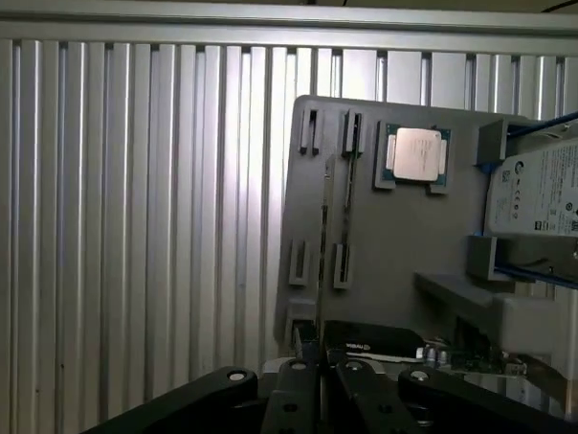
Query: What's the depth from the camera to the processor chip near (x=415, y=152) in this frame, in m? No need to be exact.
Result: about 0.31 m
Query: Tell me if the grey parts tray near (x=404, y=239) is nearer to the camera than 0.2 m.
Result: no
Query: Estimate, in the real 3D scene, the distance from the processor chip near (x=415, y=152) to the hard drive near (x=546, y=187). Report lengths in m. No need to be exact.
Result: about 0.10 m
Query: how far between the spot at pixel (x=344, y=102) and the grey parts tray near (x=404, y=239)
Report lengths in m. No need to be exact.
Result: about 0.13 m
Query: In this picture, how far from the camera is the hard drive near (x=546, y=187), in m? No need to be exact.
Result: about 0.25 m
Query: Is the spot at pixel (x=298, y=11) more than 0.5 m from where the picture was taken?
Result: no
